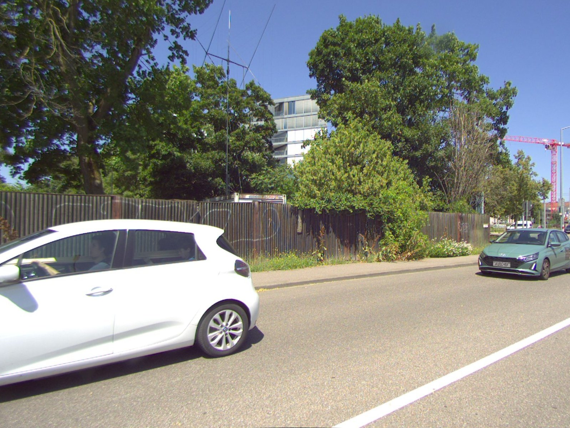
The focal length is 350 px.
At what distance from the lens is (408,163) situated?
69.5 feet

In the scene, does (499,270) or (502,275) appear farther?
(499,270)

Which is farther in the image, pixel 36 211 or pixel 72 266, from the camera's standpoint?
pixel 36 211

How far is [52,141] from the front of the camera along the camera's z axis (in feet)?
58.1

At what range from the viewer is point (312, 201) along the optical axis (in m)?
12.0

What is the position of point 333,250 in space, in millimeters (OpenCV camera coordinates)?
(1822, 1313, 12898)

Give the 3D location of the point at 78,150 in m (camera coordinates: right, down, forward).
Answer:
(-8.45, -2.49, 14.81)

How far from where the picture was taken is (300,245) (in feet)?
39.7

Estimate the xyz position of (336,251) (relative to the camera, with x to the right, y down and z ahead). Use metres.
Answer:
(1.92, 1.33, 13.02)

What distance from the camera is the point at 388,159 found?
19165mm

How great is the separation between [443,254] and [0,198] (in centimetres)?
1539

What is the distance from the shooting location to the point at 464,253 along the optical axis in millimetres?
15875

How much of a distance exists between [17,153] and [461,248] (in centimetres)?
2121

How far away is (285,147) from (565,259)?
2813 inches

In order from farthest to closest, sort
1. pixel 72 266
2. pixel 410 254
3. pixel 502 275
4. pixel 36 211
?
1. pixel 410 254
2. pixel 502 275
3. pixel 36 211
4. pixel 72 266

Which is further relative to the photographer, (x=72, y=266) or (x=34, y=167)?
(x=34, y=167)

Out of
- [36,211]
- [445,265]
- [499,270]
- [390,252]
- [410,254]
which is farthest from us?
[410,254]

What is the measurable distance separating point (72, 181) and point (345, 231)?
632 inches

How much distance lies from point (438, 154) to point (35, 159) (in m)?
21.2

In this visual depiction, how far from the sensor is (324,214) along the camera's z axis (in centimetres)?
1274

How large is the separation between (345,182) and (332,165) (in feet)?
3.48

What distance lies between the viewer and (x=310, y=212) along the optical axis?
485 inches

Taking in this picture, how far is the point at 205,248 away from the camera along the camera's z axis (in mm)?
4097
